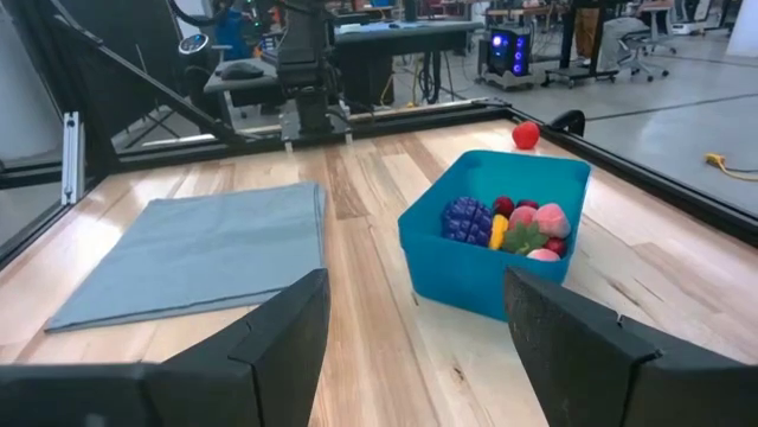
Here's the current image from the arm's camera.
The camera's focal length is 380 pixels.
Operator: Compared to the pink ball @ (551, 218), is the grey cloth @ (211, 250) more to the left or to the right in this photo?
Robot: Left.
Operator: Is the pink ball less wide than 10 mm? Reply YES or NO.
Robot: NO.
